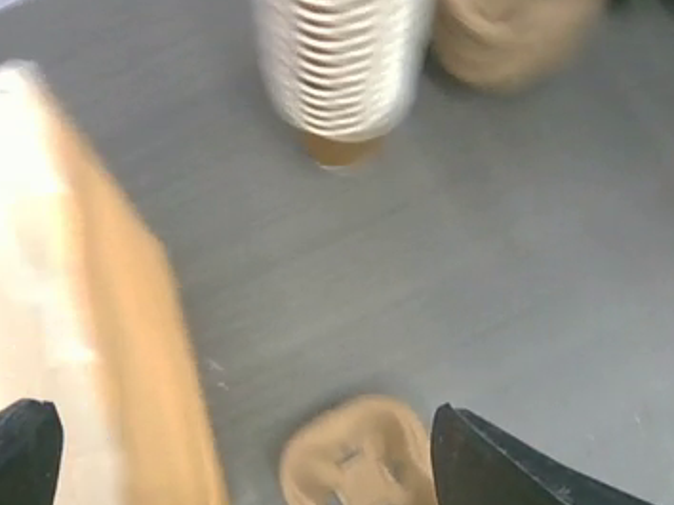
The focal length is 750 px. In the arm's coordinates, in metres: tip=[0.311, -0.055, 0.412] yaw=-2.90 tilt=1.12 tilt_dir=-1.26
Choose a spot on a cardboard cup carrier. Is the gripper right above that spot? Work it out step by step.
Cardboard cup carrier: at (355, 469)
Spot straight below the gripper: (324, 480)
Gap right in the image ≈ 0.022 m
Gap up in the image ≈ 0.008 m
Image right, in the arm's axes = (cos(yaw), sin(yaw)) = (cos(-2.90), sin(-2.90)) = (-0.971, -0.239)
Image up, in the arm's axes = (-sin(yaw), cos(yaw)) = (0.239, -0.971)
Move = gap right × image right + gap up × image up = 0.022 × (-0.971, -0.239) + 0.008 × (0.239, -0.971) = (-0.019, -0.013) m
Target = tip + move = (0.311, -0.055) + (-0.019, -0.013) = (0.292, -0.068) m
Distance to move = √((-0.019)² + (-0.013)²) = 0.023 m
Lined up (within 0.02 m)? 0.023 ≥ 0.02, so no
